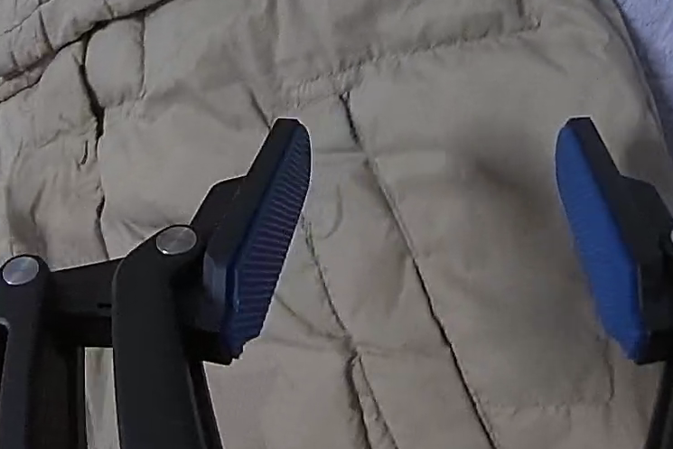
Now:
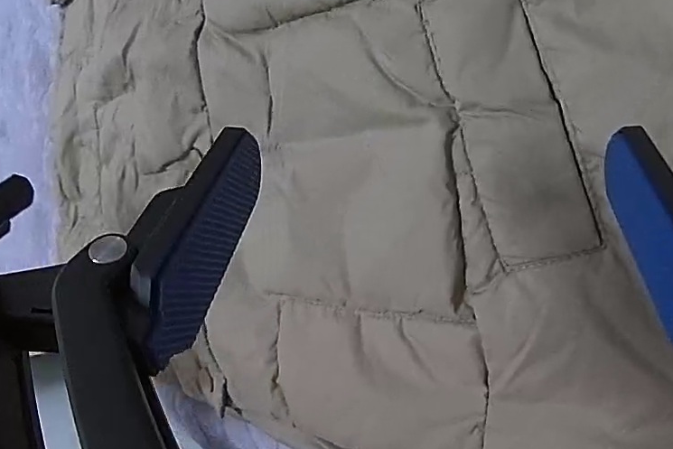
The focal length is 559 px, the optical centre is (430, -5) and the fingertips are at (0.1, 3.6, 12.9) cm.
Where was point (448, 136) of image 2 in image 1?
[348, 364]
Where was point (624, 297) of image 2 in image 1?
out of view
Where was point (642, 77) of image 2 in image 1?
[531, 333]
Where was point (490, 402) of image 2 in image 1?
out of view
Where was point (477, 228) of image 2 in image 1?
[382, 438]
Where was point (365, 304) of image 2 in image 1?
out of view
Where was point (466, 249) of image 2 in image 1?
out of view
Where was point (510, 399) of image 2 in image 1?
out of view
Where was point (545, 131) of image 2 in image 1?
[438, 370]
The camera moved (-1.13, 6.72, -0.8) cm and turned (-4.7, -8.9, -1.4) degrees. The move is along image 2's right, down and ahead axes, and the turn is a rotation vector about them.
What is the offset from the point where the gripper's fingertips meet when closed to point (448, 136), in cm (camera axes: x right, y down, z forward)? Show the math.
Same point in image 1: (348, 364)
Lens distortion: too large to triangulate
Estimated depth ≈ 18.2 cm
Right of the camera = (x − centre x) × depth ÷ focal length = (448 − 430) × 18.2 ÷ 559 = 0.6 cm
Down from the camera = (y − centre y) × depth ÷ focal length = (136 − (-5)) × 18.2 ÷ 559 = 4.6 cm
From the fingertips = (right, down, depth) − fingertips = (0.6, 4.6, 18.2) − (0.1, 3.6, 12.9) = (0.5, 1.0, 5.3) cm
Between the fingers? no
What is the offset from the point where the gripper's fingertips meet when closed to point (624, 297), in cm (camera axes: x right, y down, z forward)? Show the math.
Same point in image 1: out of view, so can't triangulate
Estimated depth ≈ 14.2 cm
Right of the camera ≈ 5.8 cm
Down from the camera ≈ 9.0 cm
From the fingertips = (right, down, depth) − fingertips = (5.8, 9.0, 14.2) − (0.1, 3.6, 12.9) = (5.7, 5.4, 1.3) cm
Between the fingers? no
